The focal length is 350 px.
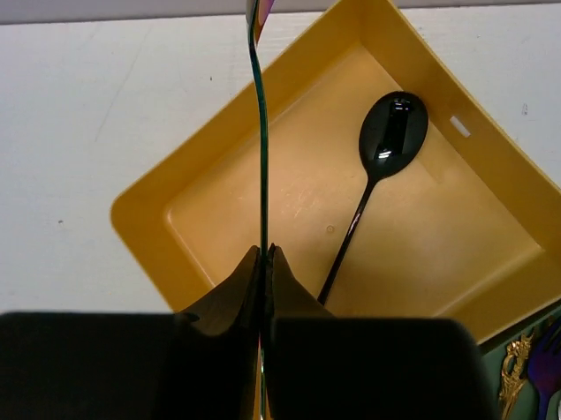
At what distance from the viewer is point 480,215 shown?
21.9cm

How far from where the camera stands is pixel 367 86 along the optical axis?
0.236 metres

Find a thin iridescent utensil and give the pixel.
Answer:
[263, 148]

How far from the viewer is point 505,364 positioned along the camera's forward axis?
212 mm

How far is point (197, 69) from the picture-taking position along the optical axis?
26.6 centimetres

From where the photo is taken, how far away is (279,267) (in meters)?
0.115

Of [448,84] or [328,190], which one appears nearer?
[448,84]

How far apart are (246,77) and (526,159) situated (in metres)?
0.187

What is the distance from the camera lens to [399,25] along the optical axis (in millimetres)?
178

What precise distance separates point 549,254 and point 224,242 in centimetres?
20.5

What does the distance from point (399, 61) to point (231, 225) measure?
15.4 cm

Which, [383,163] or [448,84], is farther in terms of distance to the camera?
[383,163]

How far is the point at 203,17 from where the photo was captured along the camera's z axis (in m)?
0.267

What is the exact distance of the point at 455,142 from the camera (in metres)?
0.217

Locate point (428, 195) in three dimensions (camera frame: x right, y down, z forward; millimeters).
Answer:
(98, -10, 227)

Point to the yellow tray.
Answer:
[140,214]

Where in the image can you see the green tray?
(528, 320)

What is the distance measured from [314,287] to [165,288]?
98mm

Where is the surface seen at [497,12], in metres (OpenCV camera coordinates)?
(0.142, -0.129, 0.225)

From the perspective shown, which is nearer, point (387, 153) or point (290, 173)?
point (387, 153)

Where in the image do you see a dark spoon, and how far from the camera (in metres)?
(391, 131), 0.216 metres
